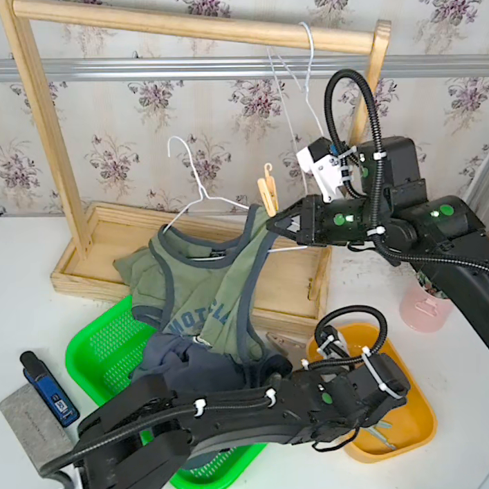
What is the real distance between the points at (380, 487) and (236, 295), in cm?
39.9
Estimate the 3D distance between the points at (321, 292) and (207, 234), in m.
0.290
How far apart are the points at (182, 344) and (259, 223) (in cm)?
27.4
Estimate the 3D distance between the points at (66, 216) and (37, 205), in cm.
26.8
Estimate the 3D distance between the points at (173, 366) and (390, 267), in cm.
58.0
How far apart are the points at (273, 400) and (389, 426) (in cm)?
43.5
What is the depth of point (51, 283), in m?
1.064
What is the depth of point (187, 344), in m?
0.892
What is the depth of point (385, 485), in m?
0.843
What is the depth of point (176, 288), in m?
0.937
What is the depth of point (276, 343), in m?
0.997
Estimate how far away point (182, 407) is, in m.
0.507
